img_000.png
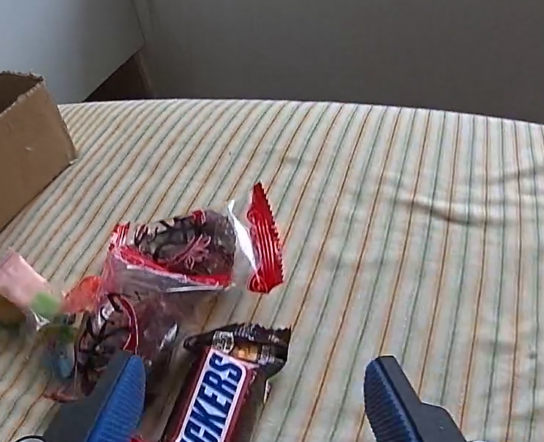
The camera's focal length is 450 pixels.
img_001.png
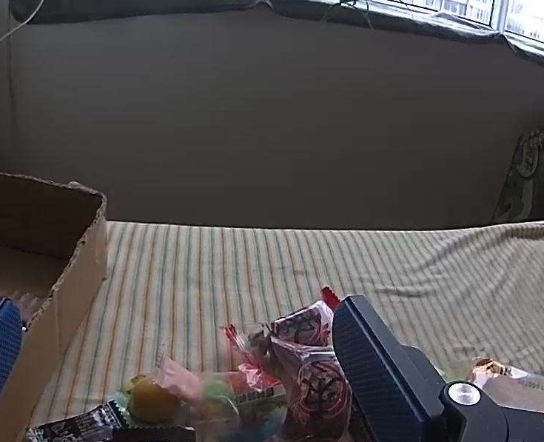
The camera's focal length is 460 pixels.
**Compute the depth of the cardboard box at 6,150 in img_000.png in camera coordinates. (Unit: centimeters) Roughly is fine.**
The cardboard box at 6,150 in img_000.png is at a depth of 24cm.

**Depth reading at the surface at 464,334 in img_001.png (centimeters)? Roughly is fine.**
The distance from the camera to the surface at 464,334 in img_001.png comes out to 34cm.

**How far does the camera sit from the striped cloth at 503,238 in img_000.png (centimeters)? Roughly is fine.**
The photo places the striped cloth at 503,238 in img_000.png at a depth of 20cm.

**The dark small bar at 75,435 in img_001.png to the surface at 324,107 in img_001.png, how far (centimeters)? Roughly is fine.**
The segment joining the dark small bar at 75,435 in img_001.png and the surface at 324,107 in img_001.png has a length of 72cm.

